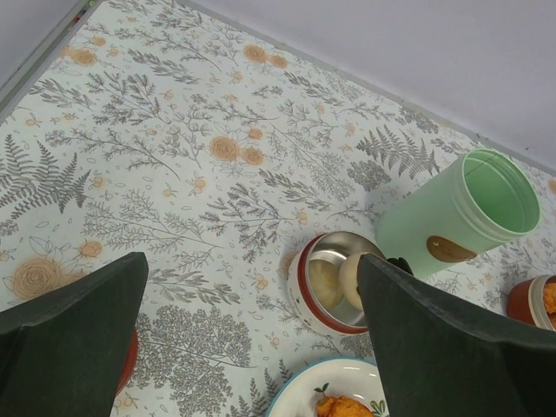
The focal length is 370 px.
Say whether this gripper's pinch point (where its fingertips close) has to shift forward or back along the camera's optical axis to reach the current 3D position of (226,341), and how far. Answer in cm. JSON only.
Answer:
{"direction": "forward", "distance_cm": 23.8}

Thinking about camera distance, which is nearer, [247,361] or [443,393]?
[443,393]

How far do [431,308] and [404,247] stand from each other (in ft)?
1.322

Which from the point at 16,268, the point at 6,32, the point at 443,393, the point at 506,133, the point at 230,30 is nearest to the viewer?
the point at 443,393

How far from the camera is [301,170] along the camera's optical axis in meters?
0.525

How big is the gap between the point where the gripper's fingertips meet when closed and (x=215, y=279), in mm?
276

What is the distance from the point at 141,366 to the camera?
1.139 feet

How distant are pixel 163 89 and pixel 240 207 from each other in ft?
0.653

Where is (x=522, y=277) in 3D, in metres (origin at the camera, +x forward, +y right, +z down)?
(0.585, 0.373, 0.106)

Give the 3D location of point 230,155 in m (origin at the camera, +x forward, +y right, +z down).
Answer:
(0.494, -0.063, -0.069)

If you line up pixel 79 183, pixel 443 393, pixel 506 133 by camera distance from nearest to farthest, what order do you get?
pixel 443 393 < pixel 79 183 < pixel 506 133

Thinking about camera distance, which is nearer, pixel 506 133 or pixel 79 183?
pixel 79 183

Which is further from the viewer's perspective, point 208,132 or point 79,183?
point 208,132

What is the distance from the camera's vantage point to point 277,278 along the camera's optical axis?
43.9cm

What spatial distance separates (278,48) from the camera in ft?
2.063

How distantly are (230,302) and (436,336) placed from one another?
0.339m

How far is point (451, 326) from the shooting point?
0.265ft

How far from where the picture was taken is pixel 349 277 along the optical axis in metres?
0.417

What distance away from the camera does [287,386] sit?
0.366 metres

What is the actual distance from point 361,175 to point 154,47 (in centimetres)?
35.7

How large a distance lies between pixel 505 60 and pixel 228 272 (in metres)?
0.547

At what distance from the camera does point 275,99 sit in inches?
22.48

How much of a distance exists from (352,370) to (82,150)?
393 millimetres

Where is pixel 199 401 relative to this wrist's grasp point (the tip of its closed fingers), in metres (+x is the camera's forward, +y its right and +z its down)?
(0.203, -0.066, 0.166)

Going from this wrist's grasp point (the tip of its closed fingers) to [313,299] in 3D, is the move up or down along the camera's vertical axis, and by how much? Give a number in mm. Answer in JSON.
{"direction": "down", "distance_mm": 73}

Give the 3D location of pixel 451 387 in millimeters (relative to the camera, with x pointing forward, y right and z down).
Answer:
(80, 37, 38)

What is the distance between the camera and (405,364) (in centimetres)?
10.5
